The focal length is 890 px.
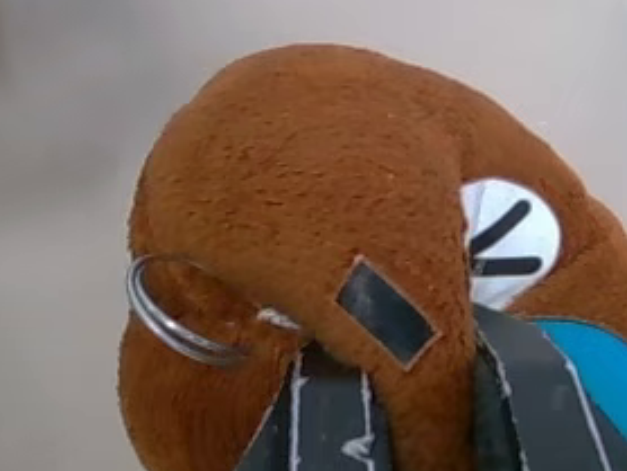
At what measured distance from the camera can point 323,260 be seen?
0.271ft

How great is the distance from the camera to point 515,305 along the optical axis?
105 millimetres

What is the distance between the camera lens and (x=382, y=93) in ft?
0.340

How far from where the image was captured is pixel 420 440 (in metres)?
0.074

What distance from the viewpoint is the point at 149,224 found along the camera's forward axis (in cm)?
9.4

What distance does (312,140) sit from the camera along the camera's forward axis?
9.3 cm

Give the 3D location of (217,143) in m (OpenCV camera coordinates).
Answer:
(-0.010, -0.010, 0.094)

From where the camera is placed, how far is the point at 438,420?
75mm

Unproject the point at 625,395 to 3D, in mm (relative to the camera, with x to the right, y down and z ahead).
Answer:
(36, 18, 101)

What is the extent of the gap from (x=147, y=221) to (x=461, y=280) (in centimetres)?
3.4

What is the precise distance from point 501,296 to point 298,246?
1.24 inches

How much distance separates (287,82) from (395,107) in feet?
0.041

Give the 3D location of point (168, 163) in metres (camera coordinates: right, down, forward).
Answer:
(-0.016, -0.008, 0.096)

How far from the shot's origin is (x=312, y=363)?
0.257 ft

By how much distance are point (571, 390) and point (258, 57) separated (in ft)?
0.186

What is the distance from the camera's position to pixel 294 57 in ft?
0.350
